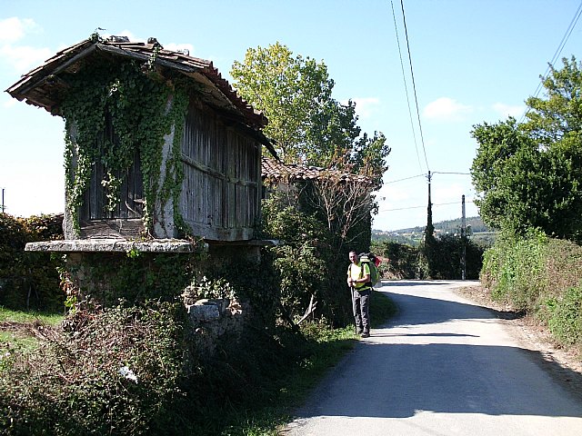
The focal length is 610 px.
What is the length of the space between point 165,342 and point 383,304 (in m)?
15.0

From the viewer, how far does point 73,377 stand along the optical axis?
6.11 metres

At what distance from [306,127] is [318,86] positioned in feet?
8.94

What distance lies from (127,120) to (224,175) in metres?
2.83

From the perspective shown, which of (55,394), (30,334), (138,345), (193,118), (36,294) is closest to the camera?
(55,394)

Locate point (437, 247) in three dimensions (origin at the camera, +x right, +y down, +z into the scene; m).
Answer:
(10.51, 2.11, 43.84)

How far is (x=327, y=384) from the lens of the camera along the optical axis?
9516 millimetres

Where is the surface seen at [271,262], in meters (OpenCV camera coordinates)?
(-0.41, 0.92, 12.83)

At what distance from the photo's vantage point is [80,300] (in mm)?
8164

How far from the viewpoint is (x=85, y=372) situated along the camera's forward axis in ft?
20.5

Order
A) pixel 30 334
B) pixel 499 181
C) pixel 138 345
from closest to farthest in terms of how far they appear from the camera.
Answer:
1. pixel 138 345
2. pixel 30 334
3. pixel 499 181

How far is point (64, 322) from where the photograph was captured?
316 inches

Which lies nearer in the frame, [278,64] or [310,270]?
[310,270]

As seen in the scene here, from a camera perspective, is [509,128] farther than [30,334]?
Yes

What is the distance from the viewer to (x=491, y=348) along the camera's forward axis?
41.7ft

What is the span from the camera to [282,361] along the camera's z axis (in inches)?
410

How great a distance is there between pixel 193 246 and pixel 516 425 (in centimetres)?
443

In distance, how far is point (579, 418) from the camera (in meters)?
7.46

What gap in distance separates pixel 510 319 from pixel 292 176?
7.66 m

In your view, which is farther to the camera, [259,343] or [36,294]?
[36,294]

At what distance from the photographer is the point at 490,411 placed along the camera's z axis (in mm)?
7836

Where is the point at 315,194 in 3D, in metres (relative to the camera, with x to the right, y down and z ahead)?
(0.73, -0.70, 18.59)

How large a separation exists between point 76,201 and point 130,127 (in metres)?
1.24
